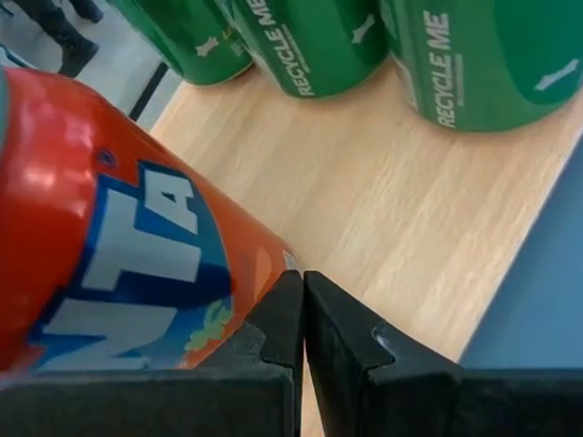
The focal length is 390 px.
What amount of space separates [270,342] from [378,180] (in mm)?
107

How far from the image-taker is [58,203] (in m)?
0.067

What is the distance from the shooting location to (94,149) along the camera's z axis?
0.074 m

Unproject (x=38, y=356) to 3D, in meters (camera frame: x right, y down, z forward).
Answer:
(-0.048, 0.026, 0.071)

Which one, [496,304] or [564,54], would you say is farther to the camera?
[496,304]

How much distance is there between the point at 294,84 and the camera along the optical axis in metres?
0.170

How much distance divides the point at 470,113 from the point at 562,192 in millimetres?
69

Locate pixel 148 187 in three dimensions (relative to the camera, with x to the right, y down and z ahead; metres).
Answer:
(-0.031, -0.007, 0.084)

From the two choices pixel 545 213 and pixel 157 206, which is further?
pixel 545 213

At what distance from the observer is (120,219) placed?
75 mm

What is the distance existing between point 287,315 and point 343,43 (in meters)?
0.115

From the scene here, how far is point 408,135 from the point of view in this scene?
6.35 inches

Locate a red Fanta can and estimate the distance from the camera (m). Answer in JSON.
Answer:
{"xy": [56, 231], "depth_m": 0.067}

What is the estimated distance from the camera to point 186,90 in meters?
0.229

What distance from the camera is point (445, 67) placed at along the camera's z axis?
125 millimetres

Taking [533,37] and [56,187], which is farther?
[533,37]

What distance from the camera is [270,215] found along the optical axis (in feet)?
0.574

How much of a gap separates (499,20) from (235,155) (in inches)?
4.90
